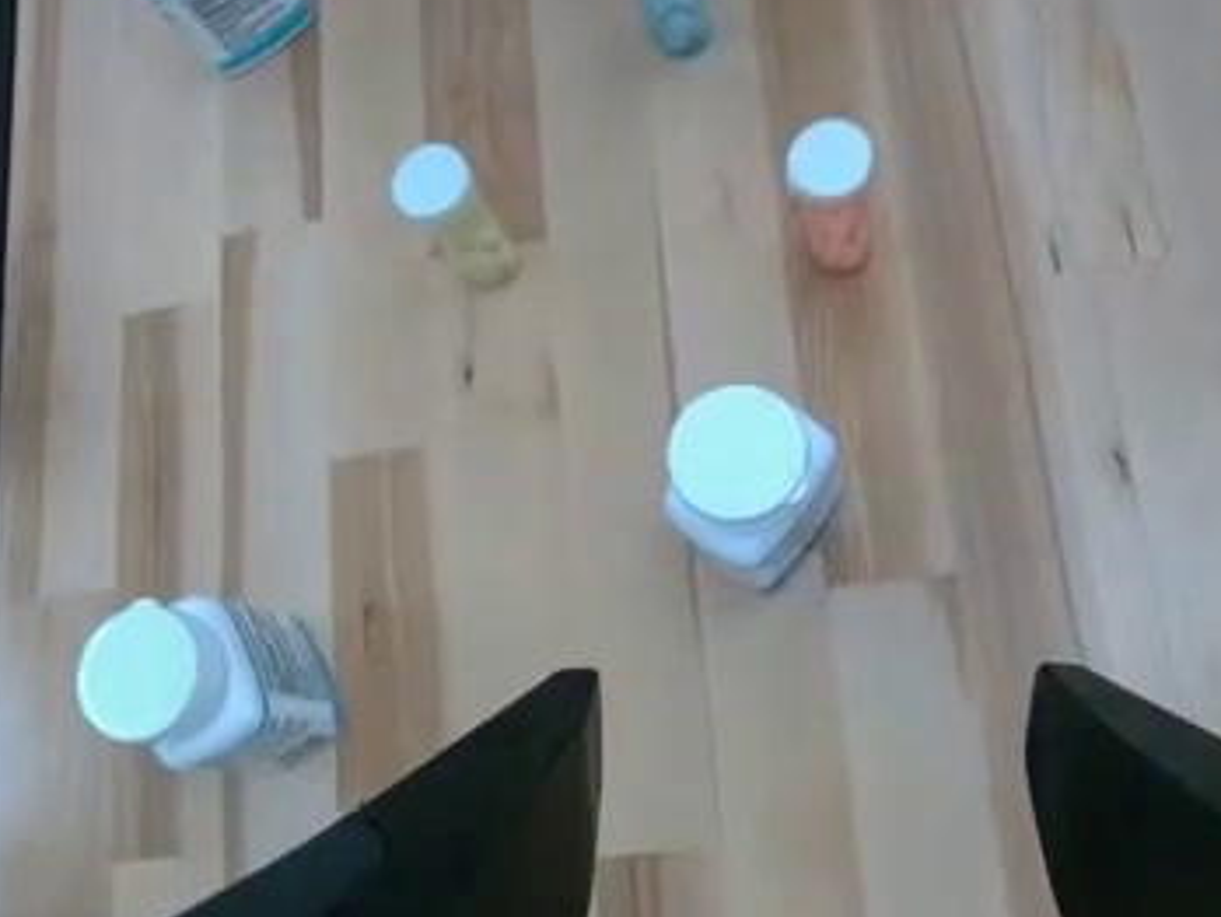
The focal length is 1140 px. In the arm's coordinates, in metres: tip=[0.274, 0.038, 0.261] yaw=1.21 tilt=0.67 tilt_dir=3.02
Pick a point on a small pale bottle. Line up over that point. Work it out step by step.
Small pale bottle: at (439, 201)
Where the gripper would land: (910, 816)
Offset right in the picture ~ -0.142 m
Offset up in the picture ~ 0.193 m
Picture right, in the arm's axes = (cos(yaw), sin(yaw)) = (cos(1.21), sin(1.21)) = (0.353, 0.936)
Picture up, in the arm's axes = (-sin(yaw), cos(yaw)) = (-0.936, 0.353)
Move = offset right * picture right + offset up * picture up = -0.142 * (0.353, 0.936) + 0.193 * (-0.936, 0.353) = (-0.231, -0.065) m
New position = tip + move = (0.274, 0.038) + (-0.231, -0.065) = (0.043, -0.027) m
Length of the move = sqrt((-0.231)**2 + (-0.065)**2) = 0.240 m
Lined up before moving (within 0.02 m)? 0.240 >= 0.02, so no
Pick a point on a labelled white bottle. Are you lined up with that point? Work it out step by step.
Labelled white bottle: at (757, 484)
Where the gripper would land: (910, 816)
Offset right in the picture ~ -0.035 m
Offset up in the picture ~ 0.085 m
Picture right, in the arm's axes = (cos(yaw), sin(yaw)) = (cos(1.21), sin(1.21)) = (0.353, 0.936)
Picture up, in the arm's axes = (-sin(yaw), cos(yaw)) = (-0.936, 0.353)
Move = offset right * picture right + offset up * picture up = -0.035 * (0.353, 0.936) + 0.085 * (-0.936, 0.353) = (-0.092, -0.003) m
New position = tip + move = (0.274, 0.038) + (-0.092, -0.003) = (0.182, 0.035) m
Length of the move = sqrt((-0.092)**2 + (-0.003)**2) = 0.092 m
Lined up (within 0.02 m)? 0.092 >= 0.02, so no
